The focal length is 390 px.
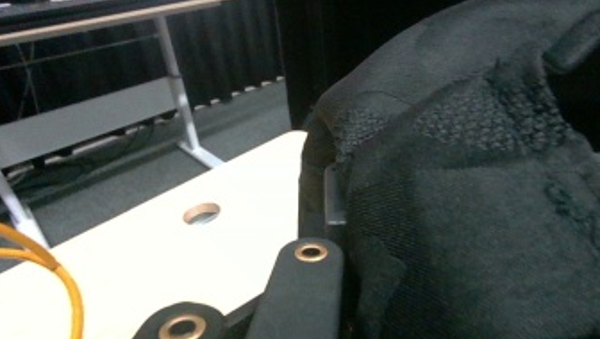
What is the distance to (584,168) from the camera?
6.6 centimetres

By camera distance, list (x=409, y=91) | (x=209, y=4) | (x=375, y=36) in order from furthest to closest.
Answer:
(x=375, y=36) → (x=209, y=4) → (x=409, y=91)

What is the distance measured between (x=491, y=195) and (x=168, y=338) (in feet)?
0.19

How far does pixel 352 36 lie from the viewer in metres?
1.45

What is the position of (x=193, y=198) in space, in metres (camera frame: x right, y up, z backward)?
(-0.146, -0.041, -0.548)

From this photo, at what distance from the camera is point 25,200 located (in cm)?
176.8

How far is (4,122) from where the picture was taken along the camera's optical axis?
165.8 centimetres

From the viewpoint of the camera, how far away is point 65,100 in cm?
184.4

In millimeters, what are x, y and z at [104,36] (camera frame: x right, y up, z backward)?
(-906, 618, -1872)

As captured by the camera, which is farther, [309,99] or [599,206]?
[309,99]

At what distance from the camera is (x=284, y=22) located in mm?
1477

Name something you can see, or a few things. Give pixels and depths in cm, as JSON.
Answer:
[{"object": "cap", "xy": [499, 186], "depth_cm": 6.6}]

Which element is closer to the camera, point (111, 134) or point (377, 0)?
point (377, 0)

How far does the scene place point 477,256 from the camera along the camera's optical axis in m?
0.06

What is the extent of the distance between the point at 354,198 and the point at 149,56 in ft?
7.15

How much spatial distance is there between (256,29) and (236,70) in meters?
0.28

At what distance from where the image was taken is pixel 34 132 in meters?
1.53

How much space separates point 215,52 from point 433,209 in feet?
7.99
